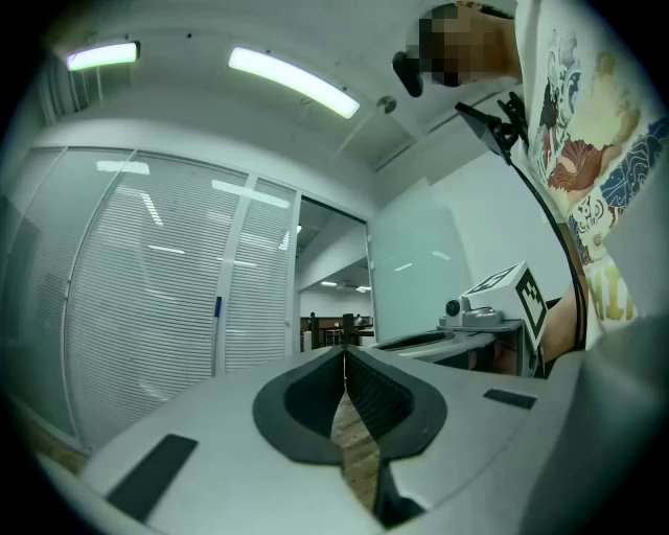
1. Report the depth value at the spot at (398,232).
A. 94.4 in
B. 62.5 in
B. 62.5 in
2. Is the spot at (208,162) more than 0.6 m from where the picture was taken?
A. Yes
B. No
A. Yes
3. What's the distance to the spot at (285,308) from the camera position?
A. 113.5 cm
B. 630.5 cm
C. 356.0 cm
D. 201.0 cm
A. 113.5 cm
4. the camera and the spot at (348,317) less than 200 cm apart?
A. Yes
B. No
B. No
